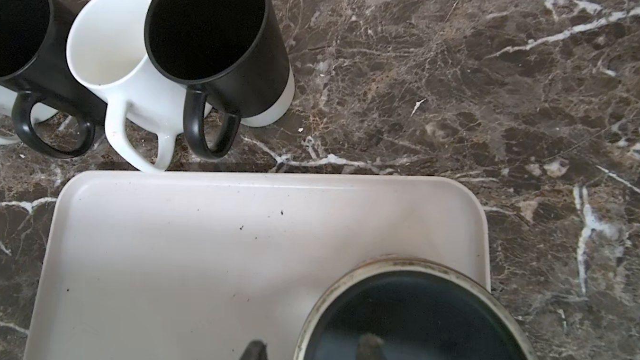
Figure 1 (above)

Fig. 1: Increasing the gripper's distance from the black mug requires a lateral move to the right.
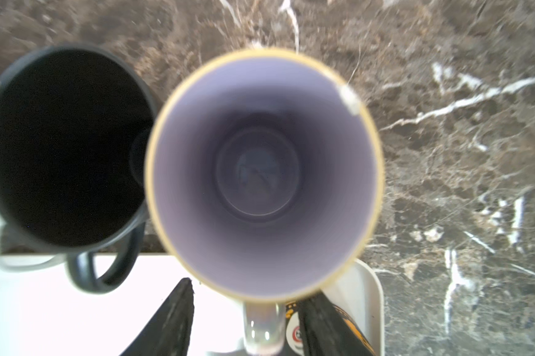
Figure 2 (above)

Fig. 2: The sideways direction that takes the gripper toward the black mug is left.
